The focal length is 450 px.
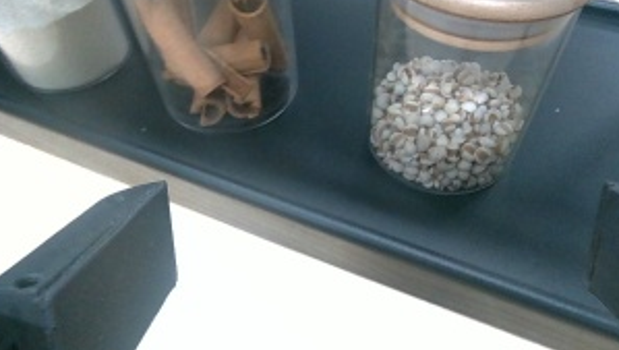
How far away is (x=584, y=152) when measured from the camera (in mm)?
188

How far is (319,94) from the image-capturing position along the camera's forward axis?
0.220 metres

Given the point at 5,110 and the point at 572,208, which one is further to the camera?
the point at 5,110

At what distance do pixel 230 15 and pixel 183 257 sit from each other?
96 millimetres

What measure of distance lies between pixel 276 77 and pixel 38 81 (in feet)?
0.391

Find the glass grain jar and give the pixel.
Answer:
[462,75]

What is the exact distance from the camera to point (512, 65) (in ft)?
0.436

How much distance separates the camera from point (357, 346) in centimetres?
15.7

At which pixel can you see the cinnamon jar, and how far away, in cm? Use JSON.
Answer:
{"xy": [214, 21], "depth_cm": 16.7}

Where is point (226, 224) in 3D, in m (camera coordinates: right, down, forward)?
(-0.034, 0.021, 0.192)

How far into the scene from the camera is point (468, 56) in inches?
5.14

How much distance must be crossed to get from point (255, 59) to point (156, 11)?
41 mm

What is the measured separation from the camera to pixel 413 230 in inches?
6.65

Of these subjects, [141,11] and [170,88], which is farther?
[170,88]

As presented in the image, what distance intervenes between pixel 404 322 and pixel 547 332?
5.1 cm

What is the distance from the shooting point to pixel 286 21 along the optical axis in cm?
19.0

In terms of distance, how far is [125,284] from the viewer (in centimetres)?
7.8

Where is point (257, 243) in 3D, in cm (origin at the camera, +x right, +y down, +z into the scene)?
(-2.1, 2.8, 18.5)

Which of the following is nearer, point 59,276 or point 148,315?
point 59,276
